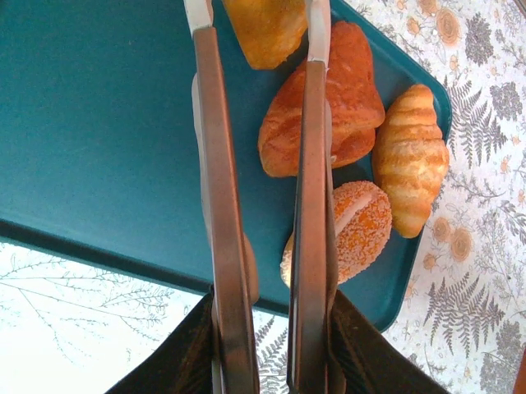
When packing items in order from the camera's right side to its left side, would the gripper be packed before the ridged croissant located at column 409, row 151?
=> no
Which way does the bun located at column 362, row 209 travel if it's shoved outward, away from the photo's middle, left or right?
=> right
